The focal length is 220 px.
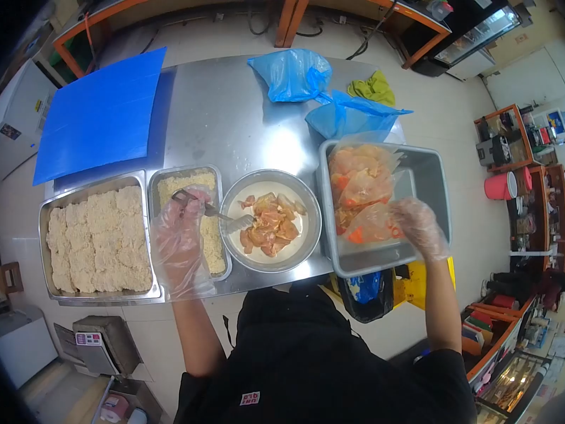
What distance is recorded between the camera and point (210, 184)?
58.4 centimetres

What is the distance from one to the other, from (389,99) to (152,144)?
0.900 m

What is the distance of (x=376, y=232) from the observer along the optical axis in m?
0.499

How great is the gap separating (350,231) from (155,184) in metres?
0.540

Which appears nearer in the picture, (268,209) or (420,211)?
(420,211)

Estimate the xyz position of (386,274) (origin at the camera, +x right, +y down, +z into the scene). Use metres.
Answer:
(0.569, 0.348, 1.066)

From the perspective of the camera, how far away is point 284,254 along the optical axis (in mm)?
555

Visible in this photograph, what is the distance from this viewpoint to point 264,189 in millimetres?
569

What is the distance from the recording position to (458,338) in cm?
28.8

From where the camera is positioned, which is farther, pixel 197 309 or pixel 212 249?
pixel 212 249

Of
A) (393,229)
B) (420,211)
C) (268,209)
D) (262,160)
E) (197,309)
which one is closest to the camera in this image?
(197,309)

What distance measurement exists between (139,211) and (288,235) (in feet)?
1.361

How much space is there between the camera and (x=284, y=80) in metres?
0.574

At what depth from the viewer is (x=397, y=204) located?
41.2 cm

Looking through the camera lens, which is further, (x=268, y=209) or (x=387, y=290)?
(x=387, y=290)

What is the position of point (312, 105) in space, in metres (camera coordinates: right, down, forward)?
(0.095, -0.364, 0.674)

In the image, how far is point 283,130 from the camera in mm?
651

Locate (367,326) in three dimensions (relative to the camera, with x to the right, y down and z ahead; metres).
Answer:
(0.782, 1.092, 1.741)

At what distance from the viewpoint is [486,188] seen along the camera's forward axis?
2137 mm

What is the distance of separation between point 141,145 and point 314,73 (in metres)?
0.555

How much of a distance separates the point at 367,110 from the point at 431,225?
31.7 cm

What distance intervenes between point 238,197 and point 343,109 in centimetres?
34.8

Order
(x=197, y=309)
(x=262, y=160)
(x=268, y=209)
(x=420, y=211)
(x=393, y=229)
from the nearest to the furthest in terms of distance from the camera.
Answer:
1. (x=197, y=309)
2. (x=420, y=211)
3. (x=393, y=229)
4. (x=268, y=209)
5. (x=262, y=160)
